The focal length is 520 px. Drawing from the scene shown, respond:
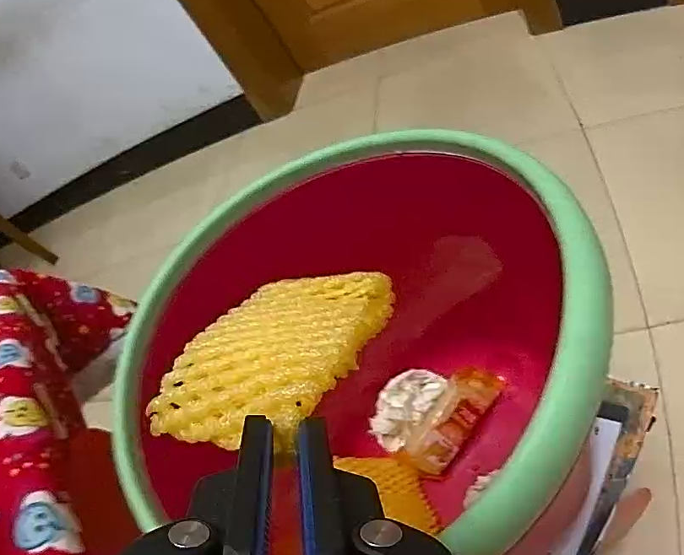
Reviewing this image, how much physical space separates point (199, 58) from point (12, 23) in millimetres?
699

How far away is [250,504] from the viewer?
8.6 centimetres

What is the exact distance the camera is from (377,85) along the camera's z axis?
4.825 feet

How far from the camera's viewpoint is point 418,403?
40.6 centimetres

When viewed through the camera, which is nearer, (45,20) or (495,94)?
(495,94)

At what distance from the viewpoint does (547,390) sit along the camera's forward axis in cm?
14.3

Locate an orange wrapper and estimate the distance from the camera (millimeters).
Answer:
(458, 414), 392 millimeters

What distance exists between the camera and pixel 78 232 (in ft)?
6.03

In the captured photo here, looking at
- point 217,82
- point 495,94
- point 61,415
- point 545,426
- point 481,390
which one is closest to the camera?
point 545,426

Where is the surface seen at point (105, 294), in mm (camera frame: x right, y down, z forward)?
(-252, 17, 521)

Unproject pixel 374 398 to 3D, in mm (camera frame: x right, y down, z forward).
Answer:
(28, 101, 428)

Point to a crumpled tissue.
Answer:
(404, 398)

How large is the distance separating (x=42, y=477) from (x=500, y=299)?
0.29 meters

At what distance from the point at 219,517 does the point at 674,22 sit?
152.7 centimetres

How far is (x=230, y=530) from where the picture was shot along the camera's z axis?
8.0 centimetres

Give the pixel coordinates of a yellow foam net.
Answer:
[274, 355]

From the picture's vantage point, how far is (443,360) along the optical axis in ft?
1.37

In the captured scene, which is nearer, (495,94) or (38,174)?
(495,94)

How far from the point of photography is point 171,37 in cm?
142.9

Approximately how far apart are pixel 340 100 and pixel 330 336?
1.46 m

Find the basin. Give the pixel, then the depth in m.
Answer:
(587,309), 0.150 m
